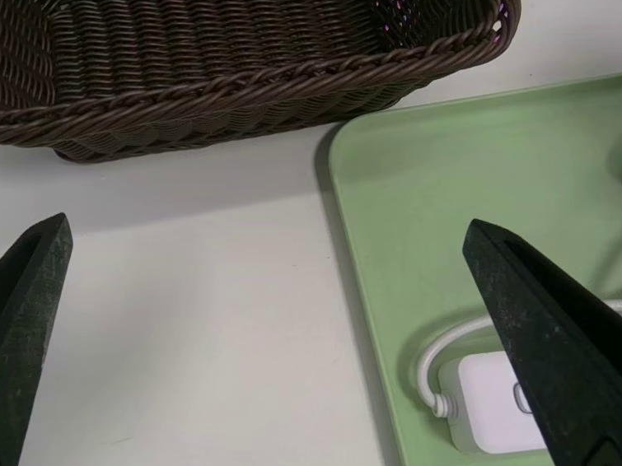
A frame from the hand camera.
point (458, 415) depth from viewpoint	11 inches.
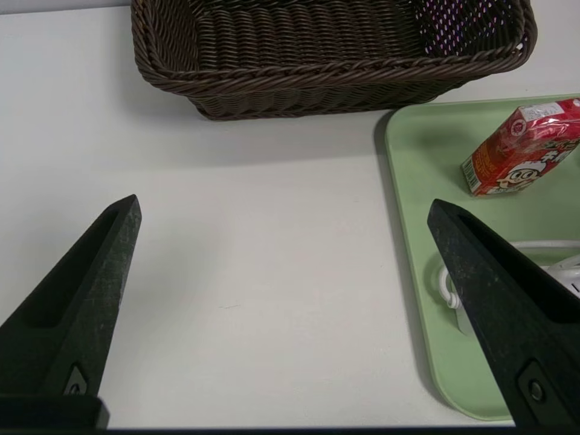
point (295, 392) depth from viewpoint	12 inches.
